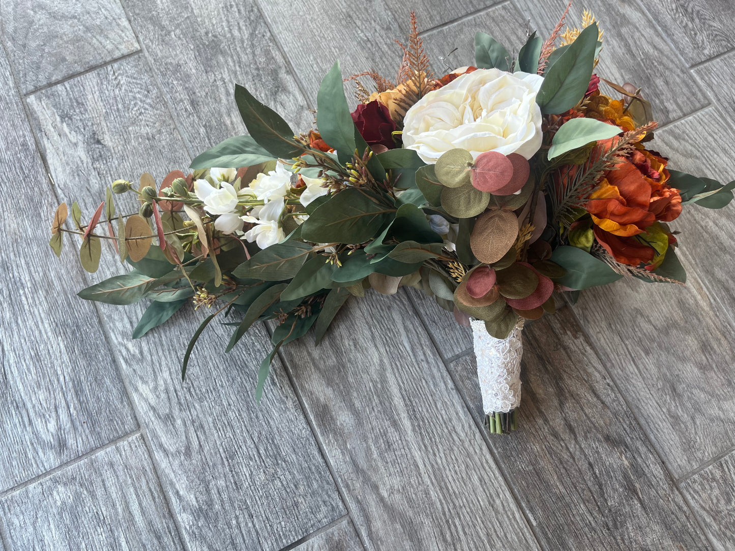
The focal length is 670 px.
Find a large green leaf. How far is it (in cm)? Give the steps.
Pixel: (347, 219)
Edges: (301, 229), (394, 209)
Size in the image = √((394 − 301)² + (229 − 209)²) = 95 px
Physical size ≈ 8.4 cm
Distance from the camera = focal length × physical size / size in the image = 670 × 8.4 / 95 = 59.2 cm
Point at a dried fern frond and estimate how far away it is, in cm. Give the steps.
Pixel: (589, 176)
Edges: (552, 210), (652, 122)
Size in the image = √((652 − 552)² + (210 − 122)²) = 133 px
Physical size ≈ 11.9 cm
Distance from the camera = focal length × physical size / size in the image = 670 × 11.9 / 133 = 59.9 cm
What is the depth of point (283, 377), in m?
0.855
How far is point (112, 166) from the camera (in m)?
0.917
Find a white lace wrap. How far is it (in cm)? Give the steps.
Pixel: (498, 367)
Edges: (483, 321), (503, 410)
Size in the image = √((503 − 483)² + (410 − 321)²) = 91 px
Physical size ≈ 10.7 cm
Distance from the camera = focal length × physical size / size in the image = 670 × 10.7 / 91 = 78.8 cm
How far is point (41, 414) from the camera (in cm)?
84.8
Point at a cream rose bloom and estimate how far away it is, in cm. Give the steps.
Pixel: (477, 116)
Edges: (404, 129), (538, 105)
Size in the image = √((538 − 404)² + (129 − 105)²) = 136 px
Physical size ≈ 11.5 cm
Distance from the camera = focal length × physical size / size in the image = 670 × 11.5 / 136 = 56.7 cm
